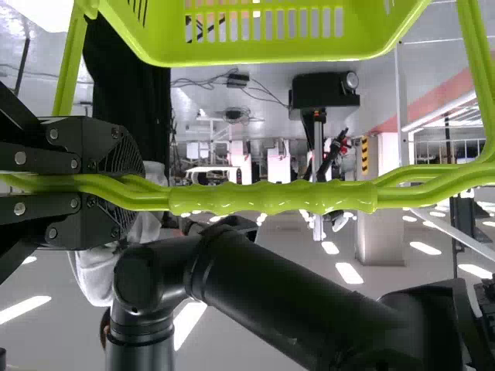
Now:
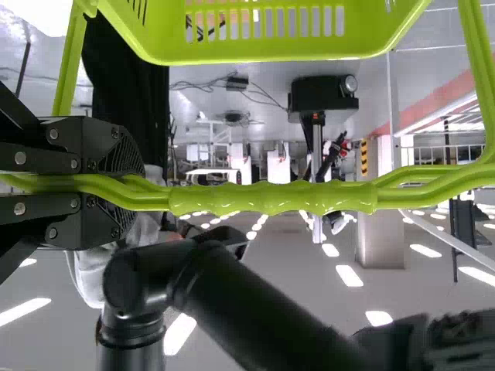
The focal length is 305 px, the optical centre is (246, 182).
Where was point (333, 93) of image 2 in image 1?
[334, 90]
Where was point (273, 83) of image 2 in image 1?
[274, 79]
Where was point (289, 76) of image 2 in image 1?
[290, 73]
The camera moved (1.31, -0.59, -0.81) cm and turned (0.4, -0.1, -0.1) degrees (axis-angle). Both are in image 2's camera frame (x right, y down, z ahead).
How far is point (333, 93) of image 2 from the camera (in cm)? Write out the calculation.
Match in image 1: (334, 90)
Lens distortion: small
Corrected for the turn = (334, 90) rotated by (-0.4, 0.1, 0.1) degrees = (335, 92)
Shift in x = 335 - 333 = 2 px, too small to triangulate
Estimated depth ≈ 259.8 cm
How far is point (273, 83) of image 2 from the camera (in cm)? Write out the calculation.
Match in image 1: (274, 79)
Lens distortion: small
Corrected for the turn = (274, 79) rotated by (-0.4, 0.1, 0.1) degrees = (275, 81)
Shift in x = 275 - 273 = 2 px, too small to triangulate
Estimated depth ≈ 278.8 cm
